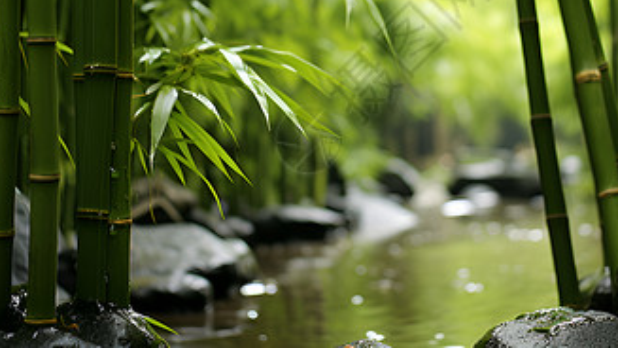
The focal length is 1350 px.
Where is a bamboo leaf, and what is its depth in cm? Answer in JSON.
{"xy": [161, 116], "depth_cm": 261.6}
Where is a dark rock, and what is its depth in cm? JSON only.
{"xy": [186, 265], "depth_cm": 474.5}
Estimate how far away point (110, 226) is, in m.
2.694
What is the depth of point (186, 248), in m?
4.947
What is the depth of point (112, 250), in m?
2.686
